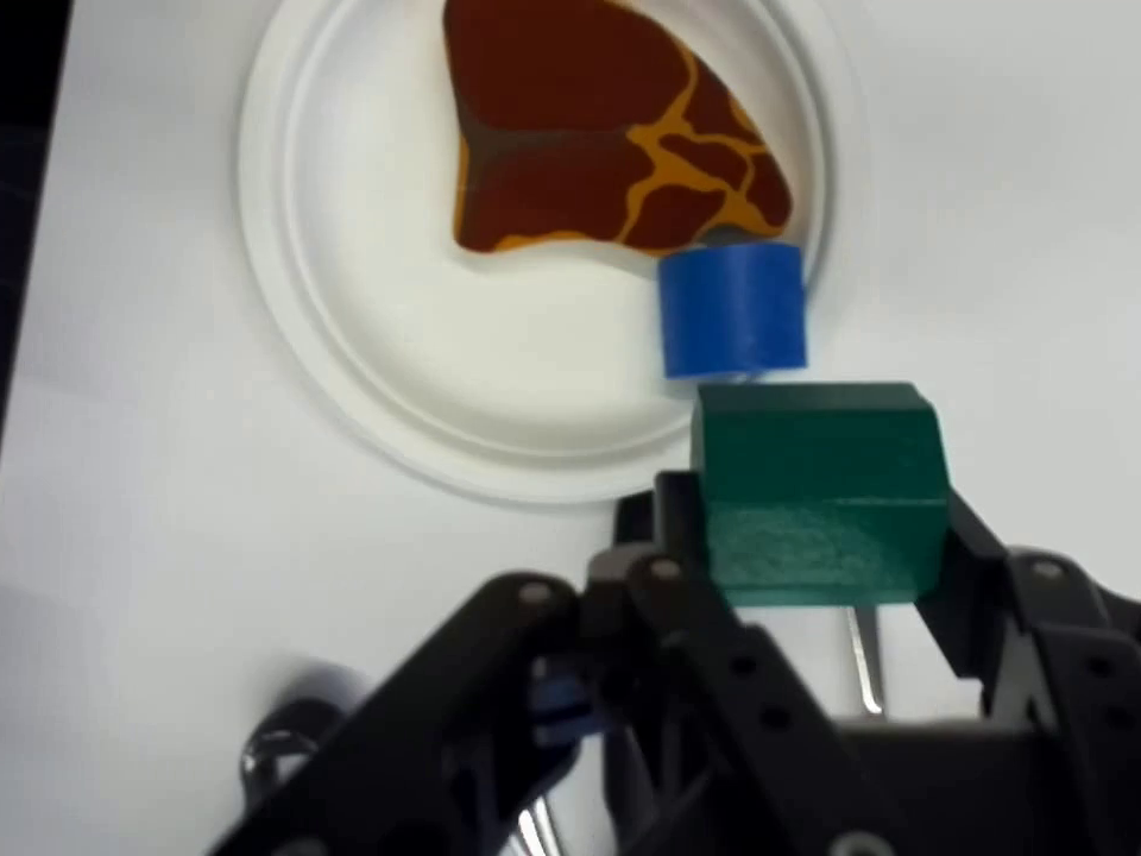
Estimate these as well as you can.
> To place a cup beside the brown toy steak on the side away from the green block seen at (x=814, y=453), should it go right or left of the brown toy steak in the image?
left
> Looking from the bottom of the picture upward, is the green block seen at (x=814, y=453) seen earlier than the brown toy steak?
yes
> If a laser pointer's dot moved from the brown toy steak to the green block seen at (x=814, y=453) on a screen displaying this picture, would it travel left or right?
right
